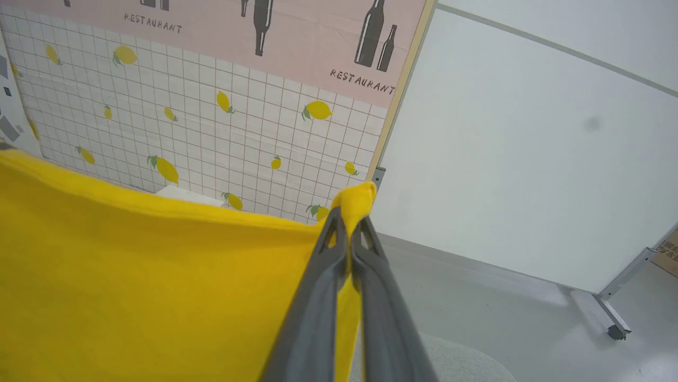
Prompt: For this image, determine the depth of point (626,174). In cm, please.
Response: Approx. 86.0 centimetres

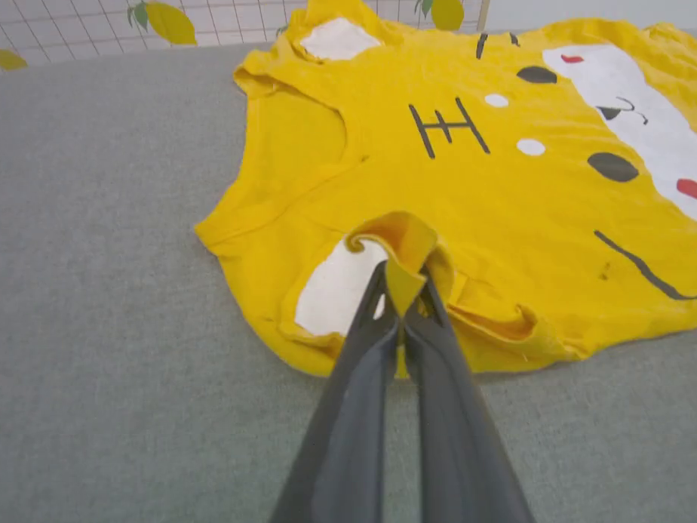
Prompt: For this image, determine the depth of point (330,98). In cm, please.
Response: Approx. 26.8 centimetres

